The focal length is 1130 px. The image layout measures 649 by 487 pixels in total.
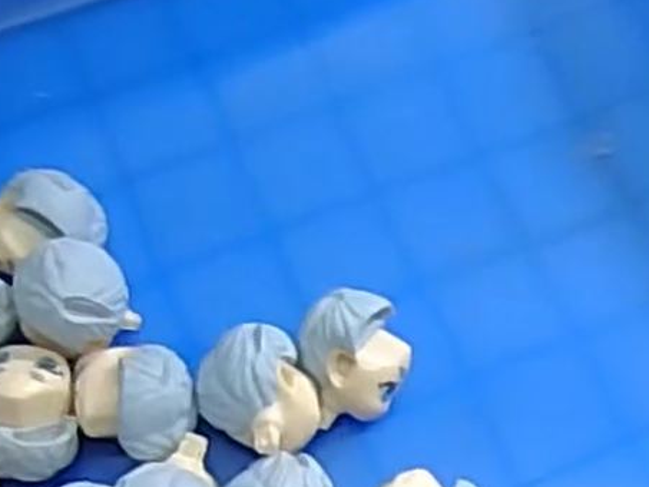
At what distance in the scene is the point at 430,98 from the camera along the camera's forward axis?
28.9 centimetres

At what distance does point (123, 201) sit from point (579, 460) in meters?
0.123

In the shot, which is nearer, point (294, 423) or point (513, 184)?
point (294, 423)

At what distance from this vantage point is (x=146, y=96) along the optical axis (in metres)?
0.288

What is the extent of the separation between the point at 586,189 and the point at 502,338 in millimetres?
46

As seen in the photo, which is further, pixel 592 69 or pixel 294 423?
pixel 592 69

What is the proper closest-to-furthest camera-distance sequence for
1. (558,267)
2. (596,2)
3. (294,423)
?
1. (294,423)
2. (558,267)
3. (596,2)

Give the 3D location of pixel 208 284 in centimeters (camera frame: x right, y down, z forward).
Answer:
(-2.7, 1.0, 26.7)

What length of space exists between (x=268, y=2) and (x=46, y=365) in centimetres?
11.7

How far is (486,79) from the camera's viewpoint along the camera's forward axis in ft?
0.956

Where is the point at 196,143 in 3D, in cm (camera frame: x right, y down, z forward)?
(-3.1, -2.4, 28.3)

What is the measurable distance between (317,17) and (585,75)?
7.0cm

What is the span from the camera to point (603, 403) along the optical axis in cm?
25.0

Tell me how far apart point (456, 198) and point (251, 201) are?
0.050 meters

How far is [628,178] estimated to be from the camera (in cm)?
27.8

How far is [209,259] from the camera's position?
10.60 inches

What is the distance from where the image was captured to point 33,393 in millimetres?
232

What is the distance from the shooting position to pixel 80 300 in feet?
0.776

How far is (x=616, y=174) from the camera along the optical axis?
279 millimetres

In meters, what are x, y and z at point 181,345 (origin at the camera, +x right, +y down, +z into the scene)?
(-0.033, 0.024, 0.259)

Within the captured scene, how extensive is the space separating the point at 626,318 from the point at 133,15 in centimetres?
14.8

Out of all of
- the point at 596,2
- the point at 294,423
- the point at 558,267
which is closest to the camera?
the point at 294,423
